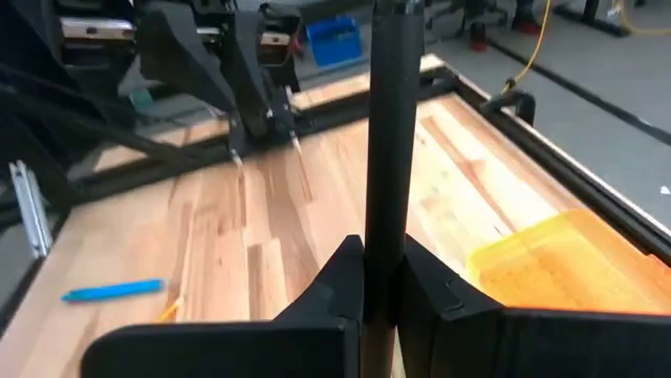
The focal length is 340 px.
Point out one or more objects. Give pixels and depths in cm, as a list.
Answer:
- black pen (387, 147): 7.5 cm
- lid (571, 263): 32.8 cm

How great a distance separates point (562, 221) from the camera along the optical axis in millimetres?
337

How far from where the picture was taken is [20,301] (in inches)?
17.93

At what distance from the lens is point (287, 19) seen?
0.298 m

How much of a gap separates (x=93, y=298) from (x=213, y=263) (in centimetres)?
15.7

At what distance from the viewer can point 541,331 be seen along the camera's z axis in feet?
0.111

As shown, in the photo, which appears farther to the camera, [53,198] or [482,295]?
[53,198]

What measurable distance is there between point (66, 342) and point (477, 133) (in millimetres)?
616

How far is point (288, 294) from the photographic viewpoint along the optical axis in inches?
15.11

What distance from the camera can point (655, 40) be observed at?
243.8cm

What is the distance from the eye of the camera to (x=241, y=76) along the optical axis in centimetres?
24.5

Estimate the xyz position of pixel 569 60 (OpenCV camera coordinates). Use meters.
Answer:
(1.687, -0.955, 2.476)

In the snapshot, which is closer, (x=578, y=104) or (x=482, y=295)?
(x=482, y=295)

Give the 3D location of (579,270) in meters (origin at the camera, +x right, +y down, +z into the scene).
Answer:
(0.228, 0.077, 0.322)

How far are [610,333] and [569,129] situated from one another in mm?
2306

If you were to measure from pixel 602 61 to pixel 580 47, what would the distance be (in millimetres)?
279

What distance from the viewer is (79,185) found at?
0.601 meters

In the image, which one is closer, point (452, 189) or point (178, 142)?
point (452, 189)
